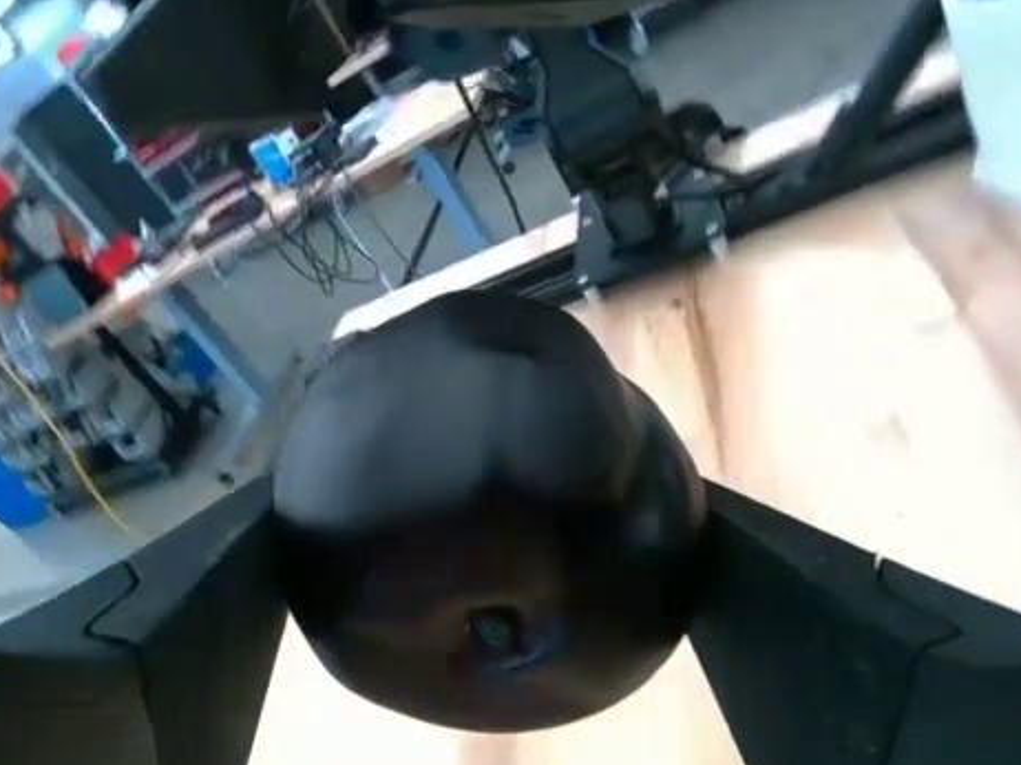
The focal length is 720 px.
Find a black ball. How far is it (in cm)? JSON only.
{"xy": [491, 496], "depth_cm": 8.5}
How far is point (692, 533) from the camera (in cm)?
8.9
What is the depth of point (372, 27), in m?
0.182
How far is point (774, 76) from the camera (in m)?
2.798
